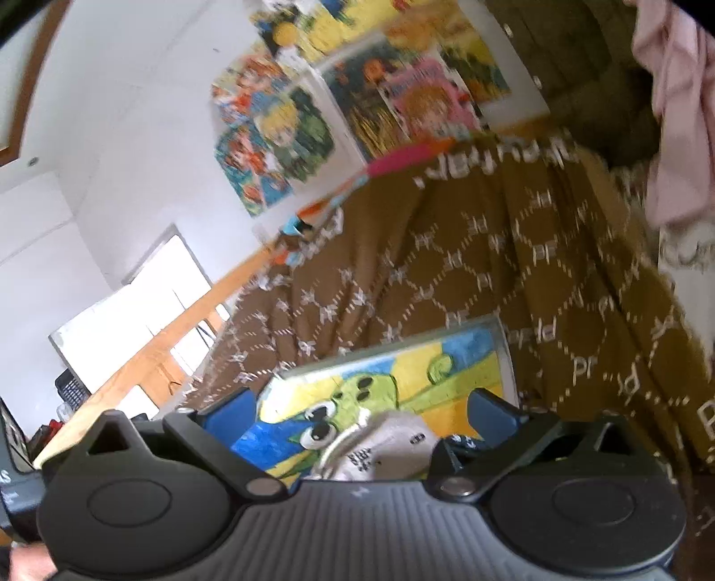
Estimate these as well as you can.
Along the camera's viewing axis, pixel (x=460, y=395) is 34.6 centimeters out.
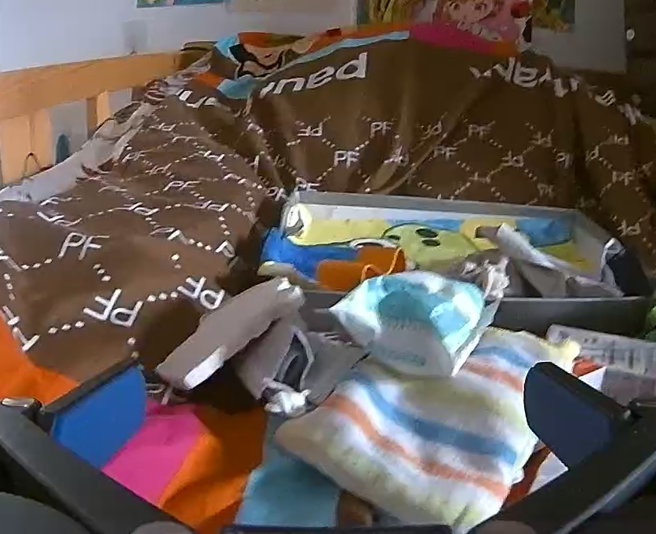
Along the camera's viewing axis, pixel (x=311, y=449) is 26.7 centimeters out.
